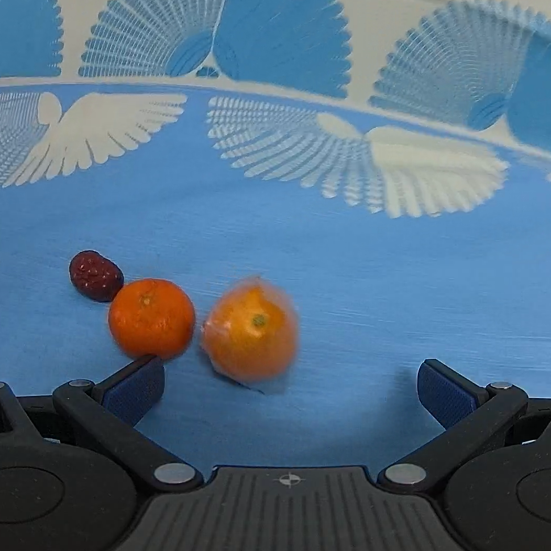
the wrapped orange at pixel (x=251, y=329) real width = 3.6 cm
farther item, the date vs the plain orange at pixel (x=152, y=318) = the date
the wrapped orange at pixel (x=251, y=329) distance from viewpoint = 13.7 cm
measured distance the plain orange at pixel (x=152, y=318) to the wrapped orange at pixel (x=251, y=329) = 4.4 cm
